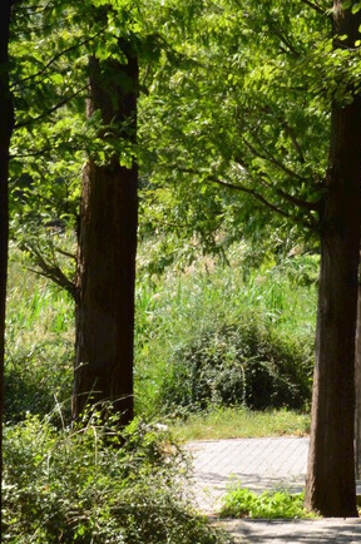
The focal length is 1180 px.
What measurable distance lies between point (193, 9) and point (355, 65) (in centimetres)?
303

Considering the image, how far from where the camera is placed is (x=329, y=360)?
12.1m

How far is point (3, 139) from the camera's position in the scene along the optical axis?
649cm

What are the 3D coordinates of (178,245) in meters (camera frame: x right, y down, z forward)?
(-0.03, -0.37, 16.24)

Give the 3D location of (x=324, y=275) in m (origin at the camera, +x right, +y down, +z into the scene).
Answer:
(1.48, 0.03, 12.28)

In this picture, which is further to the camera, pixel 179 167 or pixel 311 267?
pixel 311 267

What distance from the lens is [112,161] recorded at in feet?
33.7

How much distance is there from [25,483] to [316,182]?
5040 mm

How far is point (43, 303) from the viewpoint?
21.7m

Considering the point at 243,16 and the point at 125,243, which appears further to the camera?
the point at 243,16

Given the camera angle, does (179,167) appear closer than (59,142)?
No

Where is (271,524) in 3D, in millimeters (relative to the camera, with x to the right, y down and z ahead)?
(881, 2444, 11829)

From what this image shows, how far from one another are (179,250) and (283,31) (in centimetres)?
546

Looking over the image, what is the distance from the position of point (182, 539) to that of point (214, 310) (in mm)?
14511

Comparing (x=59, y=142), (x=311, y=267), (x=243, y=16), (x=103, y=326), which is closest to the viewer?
(x=59, y=142)

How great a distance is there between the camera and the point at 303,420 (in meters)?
21.7

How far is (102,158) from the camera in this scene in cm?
885

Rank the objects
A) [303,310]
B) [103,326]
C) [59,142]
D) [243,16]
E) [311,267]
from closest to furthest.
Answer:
[59,142] < [103,326] < [243,16] < [311,267] < [303,310]

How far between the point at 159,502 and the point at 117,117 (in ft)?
11.5

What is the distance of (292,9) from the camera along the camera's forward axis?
43.7 ft

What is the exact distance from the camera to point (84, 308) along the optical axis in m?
10.6

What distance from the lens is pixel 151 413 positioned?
13.5 meters

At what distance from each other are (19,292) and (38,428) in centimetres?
1240
